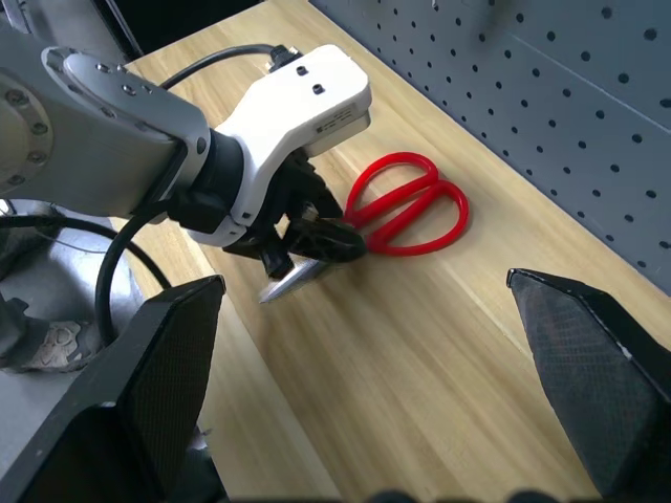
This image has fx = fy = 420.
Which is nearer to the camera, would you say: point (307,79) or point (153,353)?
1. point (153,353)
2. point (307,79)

1. point (153,353)

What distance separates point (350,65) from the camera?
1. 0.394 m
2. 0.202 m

2. 0.202 m

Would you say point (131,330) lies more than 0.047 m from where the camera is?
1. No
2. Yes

2. Yes

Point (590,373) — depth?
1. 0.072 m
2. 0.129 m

1. 0.072 m

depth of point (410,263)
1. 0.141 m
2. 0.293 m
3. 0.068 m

2. 0.293 m

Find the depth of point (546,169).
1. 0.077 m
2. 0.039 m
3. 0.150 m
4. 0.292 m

4. 0.292 m

